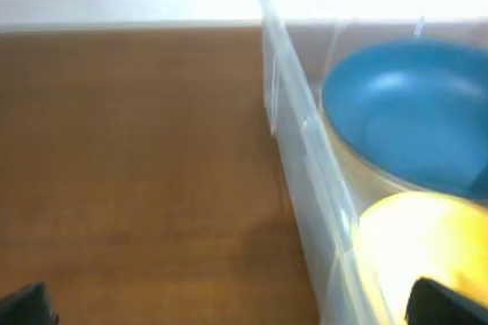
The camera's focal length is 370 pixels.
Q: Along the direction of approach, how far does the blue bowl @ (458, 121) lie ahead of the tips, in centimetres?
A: Around 27.2 cm to go.
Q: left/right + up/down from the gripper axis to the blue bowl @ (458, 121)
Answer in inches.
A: It's 8.6 in to the right and 1.8 in down.
